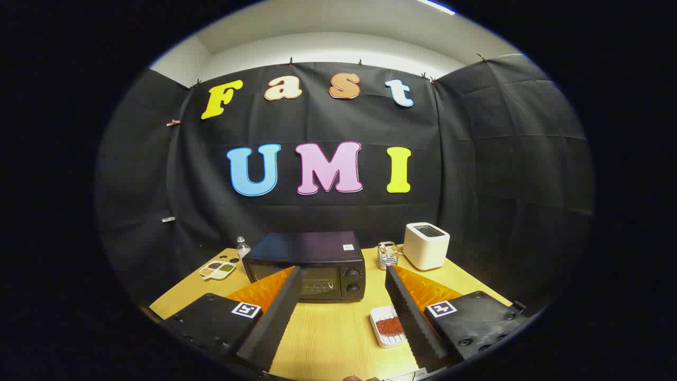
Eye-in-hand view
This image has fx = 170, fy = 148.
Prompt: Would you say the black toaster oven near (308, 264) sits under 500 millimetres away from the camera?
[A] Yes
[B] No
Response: [A]

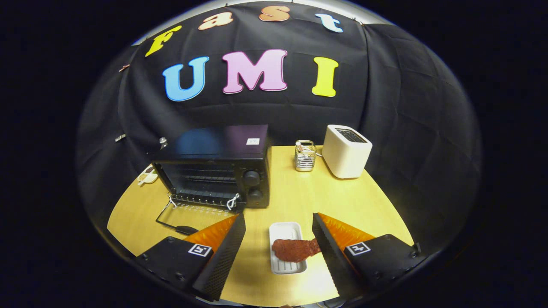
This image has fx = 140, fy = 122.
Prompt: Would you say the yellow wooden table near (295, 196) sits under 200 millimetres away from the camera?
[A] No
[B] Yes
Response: [A]

